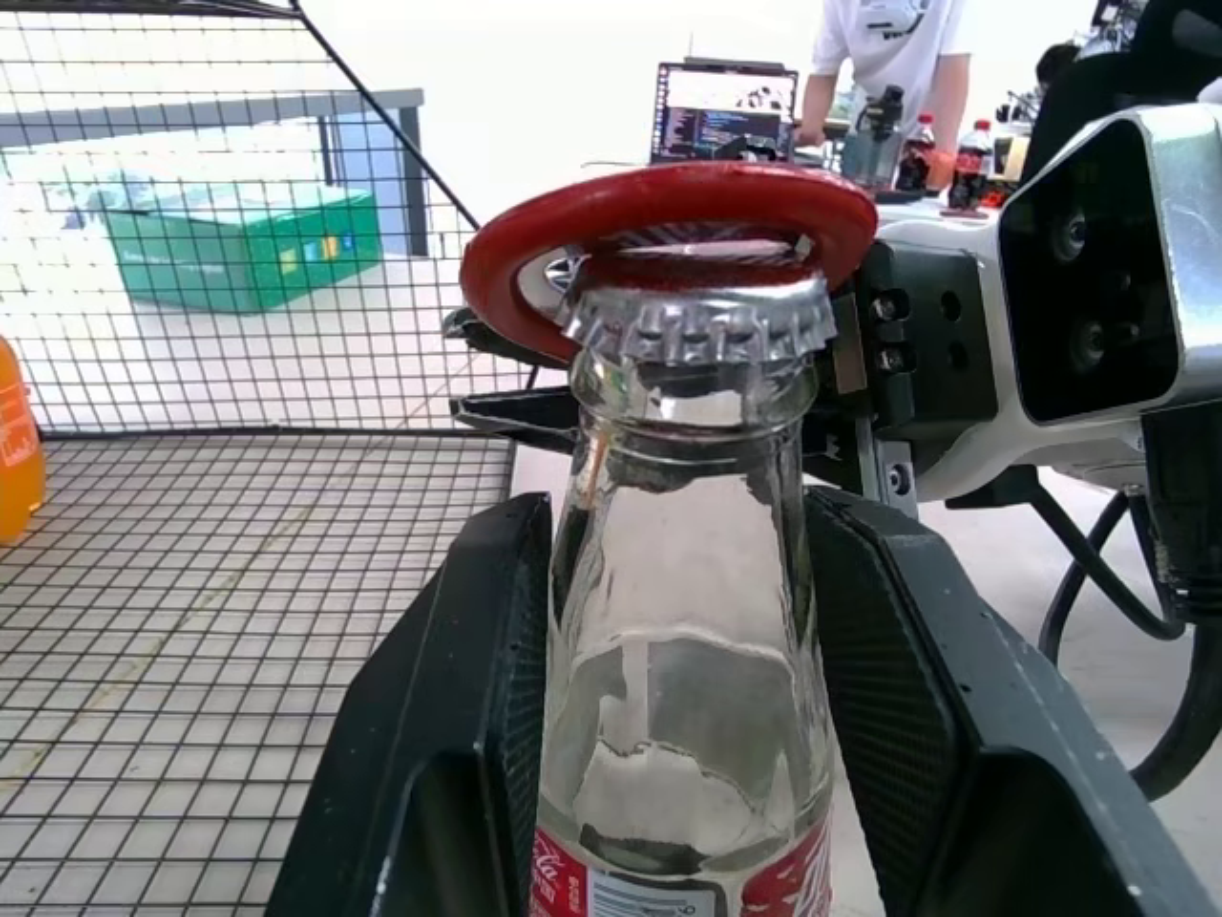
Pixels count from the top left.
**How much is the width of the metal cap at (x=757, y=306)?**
About 11 millimeters.

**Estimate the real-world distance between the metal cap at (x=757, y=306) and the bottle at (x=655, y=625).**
About 41 millimeters.

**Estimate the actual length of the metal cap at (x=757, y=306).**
About 30 millimeters.

